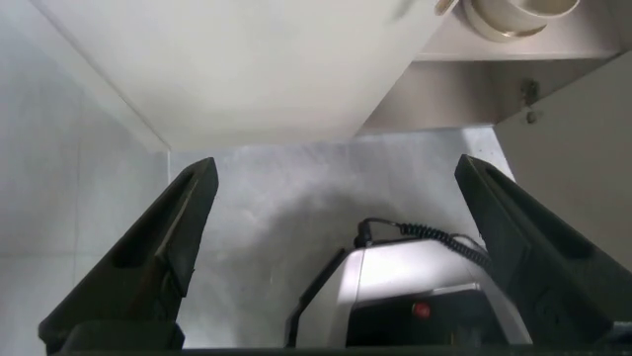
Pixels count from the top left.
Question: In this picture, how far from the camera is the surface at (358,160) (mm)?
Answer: about 854 millimetres

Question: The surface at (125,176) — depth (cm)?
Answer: about 52.0 centimetres

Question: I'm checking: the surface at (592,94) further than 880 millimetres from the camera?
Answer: no

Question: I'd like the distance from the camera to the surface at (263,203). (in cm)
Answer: about 79.4 centimetres

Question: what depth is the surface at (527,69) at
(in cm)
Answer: about 72.5 centimetres

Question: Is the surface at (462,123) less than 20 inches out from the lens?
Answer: no

